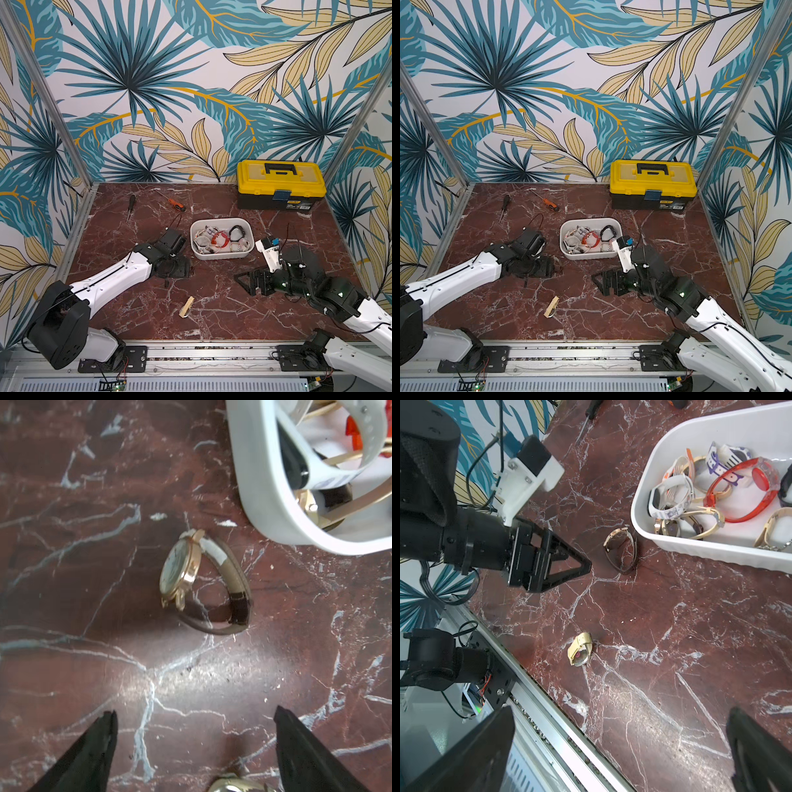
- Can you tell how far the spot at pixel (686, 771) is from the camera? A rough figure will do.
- about 24 cm
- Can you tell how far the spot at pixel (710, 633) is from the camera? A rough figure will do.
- about 26 cm
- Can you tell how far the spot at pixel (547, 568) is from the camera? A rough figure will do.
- about 25 cm
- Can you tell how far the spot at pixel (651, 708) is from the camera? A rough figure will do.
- about 28 cm
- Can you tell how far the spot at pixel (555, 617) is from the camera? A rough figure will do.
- about 43 cm
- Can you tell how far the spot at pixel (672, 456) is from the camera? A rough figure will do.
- about 31 cm
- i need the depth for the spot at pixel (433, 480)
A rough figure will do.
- about 17 cm
